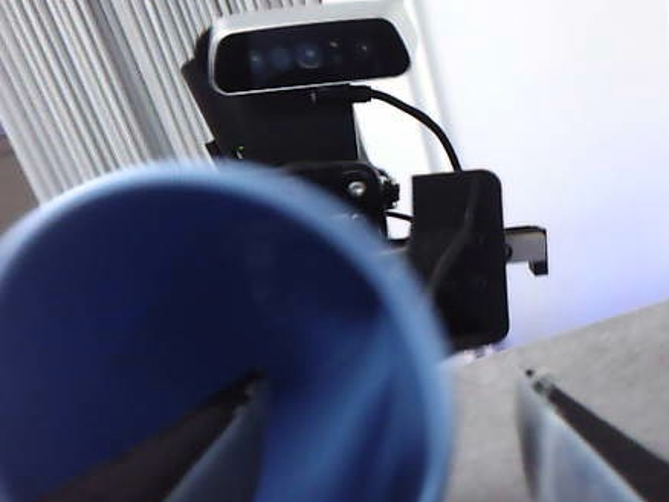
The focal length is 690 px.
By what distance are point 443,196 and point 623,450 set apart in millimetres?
177

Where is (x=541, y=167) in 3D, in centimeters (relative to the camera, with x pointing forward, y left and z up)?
(145.9, -44.8, 18.3)

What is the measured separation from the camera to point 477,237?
255 mm

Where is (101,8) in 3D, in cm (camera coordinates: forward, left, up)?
(136.9, 43.9, 46.2)

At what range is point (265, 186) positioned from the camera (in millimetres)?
132

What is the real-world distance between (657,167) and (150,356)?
151.0 cm

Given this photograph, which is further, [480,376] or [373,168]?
[480,376]

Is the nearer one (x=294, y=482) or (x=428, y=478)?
(x=428, y=478)

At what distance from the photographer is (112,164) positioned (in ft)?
4.91

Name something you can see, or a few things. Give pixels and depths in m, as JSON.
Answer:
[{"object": "black mount", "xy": [284, 125], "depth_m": 0.263}, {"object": "blue cup", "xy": [194, 350], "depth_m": 0.164}]

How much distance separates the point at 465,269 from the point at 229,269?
0.12 metres

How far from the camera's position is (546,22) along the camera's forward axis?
4.382ft

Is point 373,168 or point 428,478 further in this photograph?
point 373,168

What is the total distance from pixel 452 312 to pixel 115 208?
0.14 m

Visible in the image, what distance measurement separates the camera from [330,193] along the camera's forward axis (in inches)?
10.17

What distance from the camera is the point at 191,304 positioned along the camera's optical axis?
0.525 ft

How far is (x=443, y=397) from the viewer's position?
12.4 centimetres

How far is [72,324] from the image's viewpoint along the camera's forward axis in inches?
5.66
